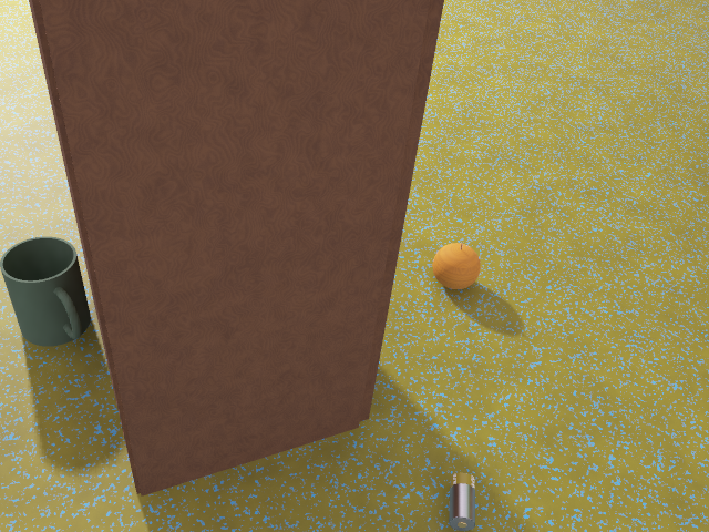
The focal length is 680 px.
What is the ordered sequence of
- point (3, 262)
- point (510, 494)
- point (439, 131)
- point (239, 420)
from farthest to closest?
1. point (439, 131)
2. point (3, 262)
3. point (510, 494)
4. point (239, 420)

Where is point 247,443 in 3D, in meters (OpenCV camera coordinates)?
(-0.109, 0.181, 0.690)

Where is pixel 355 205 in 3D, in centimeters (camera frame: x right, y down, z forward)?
(0.0, -4.8, 54.0)

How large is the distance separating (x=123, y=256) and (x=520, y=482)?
0.483 m

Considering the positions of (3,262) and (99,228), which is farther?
(3,262)

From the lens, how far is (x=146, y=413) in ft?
1.959

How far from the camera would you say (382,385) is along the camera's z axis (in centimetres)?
80.8

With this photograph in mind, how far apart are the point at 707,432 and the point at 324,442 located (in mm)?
454

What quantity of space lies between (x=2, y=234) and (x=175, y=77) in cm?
66.1

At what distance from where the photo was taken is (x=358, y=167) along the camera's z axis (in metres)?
0.517

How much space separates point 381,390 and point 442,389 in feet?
0.243

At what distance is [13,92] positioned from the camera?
4.074ft

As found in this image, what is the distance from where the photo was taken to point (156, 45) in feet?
1.295

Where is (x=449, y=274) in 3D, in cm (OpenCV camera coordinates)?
(12.8, 1.1, 91.4)

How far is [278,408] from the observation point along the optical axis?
2.208 feet

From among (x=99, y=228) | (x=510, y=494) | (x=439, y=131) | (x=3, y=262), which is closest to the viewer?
(x=99, y=228)

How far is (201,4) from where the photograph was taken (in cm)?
39.0

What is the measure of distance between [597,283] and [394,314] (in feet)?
1.039

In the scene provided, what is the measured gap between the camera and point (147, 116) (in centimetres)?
42.0

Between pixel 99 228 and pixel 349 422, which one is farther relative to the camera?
pixel 349 422

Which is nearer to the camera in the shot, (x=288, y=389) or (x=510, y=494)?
(x=288, y=389)

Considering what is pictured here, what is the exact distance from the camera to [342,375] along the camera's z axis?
682mm

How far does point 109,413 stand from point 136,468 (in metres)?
0.122
